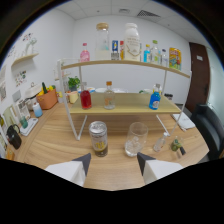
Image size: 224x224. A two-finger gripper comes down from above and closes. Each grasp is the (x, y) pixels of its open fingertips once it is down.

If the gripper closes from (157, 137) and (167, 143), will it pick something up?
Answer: Yes

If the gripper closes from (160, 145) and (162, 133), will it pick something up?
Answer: No

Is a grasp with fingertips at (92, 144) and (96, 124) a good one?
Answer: No

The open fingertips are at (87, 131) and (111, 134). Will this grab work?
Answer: Yes

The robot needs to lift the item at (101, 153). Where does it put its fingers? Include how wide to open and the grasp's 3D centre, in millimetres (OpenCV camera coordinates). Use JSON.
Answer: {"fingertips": [[86, 135], [110, 132]], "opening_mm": 75, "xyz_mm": [-43, 67, 271]}

